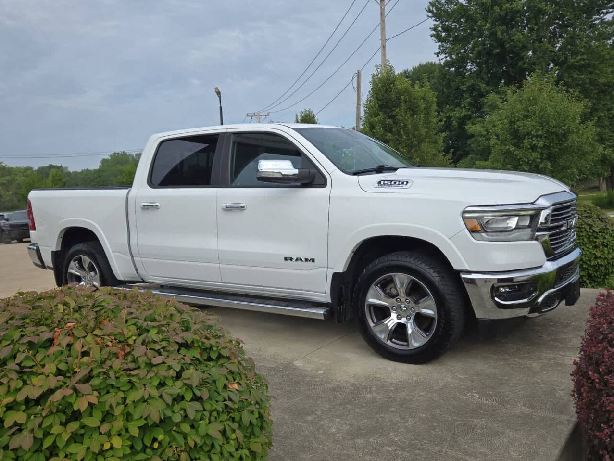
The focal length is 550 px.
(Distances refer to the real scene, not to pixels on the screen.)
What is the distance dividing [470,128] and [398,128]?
69.8 ft

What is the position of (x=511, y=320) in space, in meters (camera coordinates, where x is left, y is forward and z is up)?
(-2.04, 5.44, -0.89)

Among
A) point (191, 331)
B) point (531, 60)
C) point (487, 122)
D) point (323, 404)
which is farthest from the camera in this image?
point (531, 60)

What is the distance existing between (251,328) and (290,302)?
91 cm

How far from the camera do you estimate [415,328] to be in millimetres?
4301

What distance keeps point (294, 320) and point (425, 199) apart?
240 cm

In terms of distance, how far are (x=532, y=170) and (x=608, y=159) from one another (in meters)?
23.8

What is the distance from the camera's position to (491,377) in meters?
3.98

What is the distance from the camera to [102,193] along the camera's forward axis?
20.1 feet

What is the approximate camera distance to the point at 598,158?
27.7 m

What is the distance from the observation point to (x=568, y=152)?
14.4 meters

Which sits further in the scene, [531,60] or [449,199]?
[531,60]

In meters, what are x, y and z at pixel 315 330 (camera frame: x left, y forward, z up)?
(-0.08, 5.48, -1.01)

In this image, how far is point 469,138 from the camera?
130 ft

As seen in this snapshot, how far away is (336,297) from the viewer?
4602 millimetres

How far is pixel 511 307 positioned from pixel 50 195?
5338 mm

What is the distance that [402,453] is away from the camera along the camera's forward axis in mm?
2889

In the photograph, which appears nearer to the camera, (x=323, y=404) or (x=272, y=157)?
(x=323, y=404)

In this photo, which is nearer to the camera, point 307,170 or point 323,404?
point 323,404

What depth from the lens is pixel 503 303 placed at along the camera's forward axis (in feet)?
12.9

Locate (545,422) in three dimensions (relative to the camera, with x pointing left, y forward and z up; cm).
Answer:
(-140, 320, -112)

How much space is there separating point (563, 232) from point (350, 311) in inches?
72.8

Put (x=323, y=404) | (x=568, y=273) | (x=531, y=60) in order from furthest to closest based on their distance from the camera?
(x=531, y=60) > (x=568, y=273) > (x=323, y=404)
